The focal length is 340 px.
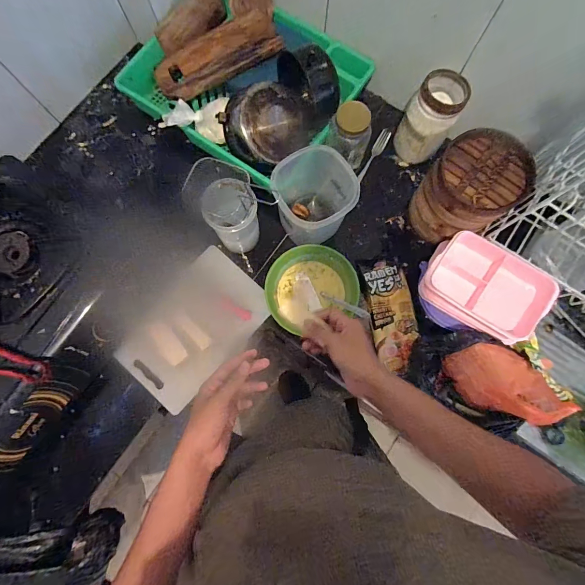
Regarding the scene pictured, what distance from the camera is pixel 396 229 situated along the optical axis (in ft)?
2.36

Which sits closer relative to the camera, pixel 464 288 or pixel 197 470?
pixel 197 470

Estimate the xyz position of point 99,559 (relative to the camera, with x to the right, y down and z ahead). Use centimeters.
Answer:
(-34.0, 47.0, 59.1)

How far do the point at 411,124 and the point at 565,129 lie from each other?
0.26 m

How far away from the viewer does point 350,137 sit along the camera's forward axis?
63.2 cm

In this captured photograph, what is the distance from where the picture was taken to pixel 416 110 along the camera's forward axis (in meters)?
0.64

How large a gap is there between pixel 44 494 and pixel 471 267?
2.896 feet

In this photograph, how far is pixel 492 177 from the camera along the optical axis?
1.833 feet

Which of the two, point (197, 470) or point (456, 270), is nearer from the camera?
point (197, 470)

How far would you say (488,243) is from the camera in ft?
2.02

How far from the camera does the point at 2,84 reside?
2.098 feet

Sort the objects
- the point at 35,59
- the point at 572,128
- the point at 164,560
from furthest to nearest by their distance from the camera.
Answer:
1. the point at 35,59
2. the point at 572,128
3. the point at 164,560

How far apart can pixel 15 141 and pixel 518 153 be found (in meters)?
0.95

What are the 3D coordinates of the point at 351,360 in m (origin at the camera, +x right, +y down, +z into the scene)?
(0.114, 0.132, 0.648)

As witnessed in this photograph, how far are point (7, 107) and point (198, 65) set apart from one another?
1.265 ft

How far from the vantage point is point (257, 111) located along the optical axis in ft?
2.04

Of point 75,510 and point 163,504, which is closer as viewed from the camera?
point 163,504

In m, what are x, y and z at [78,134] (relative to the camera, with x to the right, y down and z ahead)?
(-0.491, -0.363, 0.768)

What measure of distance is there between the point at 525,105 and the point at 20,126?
100.6 cm

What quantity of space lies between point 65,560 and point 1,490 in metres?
0.18

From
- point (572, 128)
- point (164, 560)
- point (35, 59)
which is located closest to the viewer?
point (164, 560)

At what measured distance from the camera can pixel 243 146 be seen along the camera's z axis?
63.9 centimetres

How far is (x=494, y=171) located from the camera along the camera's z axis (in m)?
0.56
